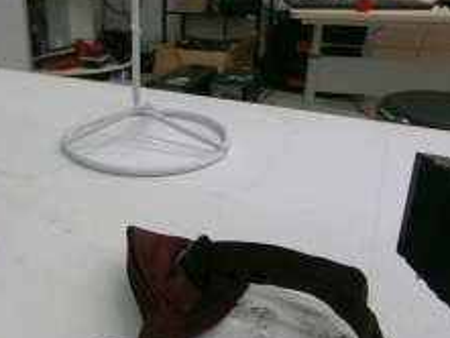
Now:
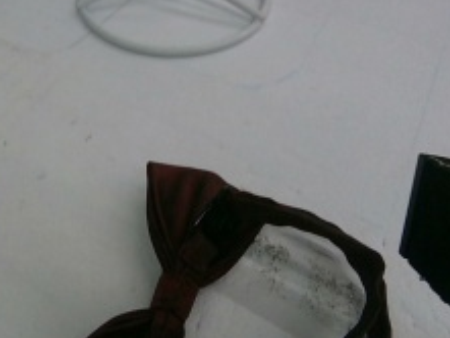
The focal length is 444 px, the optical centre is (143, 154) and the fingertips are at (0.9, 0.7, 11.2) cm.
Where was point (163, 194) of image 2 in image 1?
[144, 253]
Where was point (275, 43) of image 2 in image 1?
[238, 166]
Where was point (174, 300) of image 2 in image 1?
[158, 332]
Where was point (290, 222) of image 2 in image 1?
[271, 269]
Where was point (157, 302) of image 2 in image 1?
[141, 337]
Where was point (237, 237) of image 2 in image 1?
[220, 291]
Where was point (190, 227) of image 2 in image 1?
[171, 268]
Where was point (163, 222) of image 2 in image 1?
[146, 273]
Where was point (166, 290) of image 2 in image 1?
[150, 325]
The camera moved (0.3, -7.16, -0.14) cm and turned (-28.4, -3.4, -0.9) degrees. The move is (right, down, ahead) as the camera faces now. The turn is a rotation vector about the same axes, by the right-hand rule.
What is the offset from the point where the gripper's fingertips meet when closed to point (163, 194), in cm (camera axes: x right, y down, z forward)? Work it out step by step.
Match in image 1: (144, 253)
Lens distortion: small
With the camera's turn undone = (144, 253) rotated by (28.4, 3.4, 0.9) degrees = (171, 28)
Parallax in y = 28 - 194 = -166 px
Pixels from centre = 28 - 154 = -126 px
Depth = (focal length · move down - pixels from centre · move ahead) / parallax = (444 · (-7.16) - (-126) · (-0.14)) / (-166) = (-3179.04 - 17.64) / (-166) = -3196.68 / (-166) = 19.3 cm
Right of the camera = (x - centre x) · depth / focal length = (163 - 143) · 19.3 / 444 = 0.9 cm
Down from the camera = (y - centre y) · depth / focal length = (194 - 154) · 19.3 / 444 = 1.7 cm
From the fingertips = (right, down, depth) - fingertips = (0.9, 1.7, 19.3) - (0.9, 0.7, 11.2) = (0.0, 1.0, 8.1) cm
Would closing now pinch that exact spot? no
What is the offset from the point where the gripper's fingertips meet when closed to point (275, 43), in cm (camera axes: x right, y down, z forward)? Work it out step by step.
Match in image 1: (238, 166)
Lens distortion: small
With the camera's turn undone = (238, 166) rotated by (28.4, 3.4, 0.9) degrees = (281, -71)
Parallax in y = -71 - 43 = -114 px
Pixels from centre = -71 - 154 = -225 px
Depth = (focal length · move down - pixels from centre · move ahead) / parallax = (444 · (-7.16) - (-225) · (-0.14)) / (-114) = (-3179.04 - 31.5) / (-114) = -3210.54 / (-114) = 28.2 cm
Right of the camera = (x - centre x) · depth / focal length = (275 - 143) · 28.2 / 444 = 8.4 cm
Down from the camera = (y - centre y) · depth / focal length = (43 - 154) · 28.2 / 444 = -7.0 cm
From the fingertips = (right, down, depth) - fingertips = (8.4, -7.0, 28.2) - (0.9, 0.7, 11.2) = (7.5, -7.7, 17.0) cm
Would closing now pinch that exact spot? no
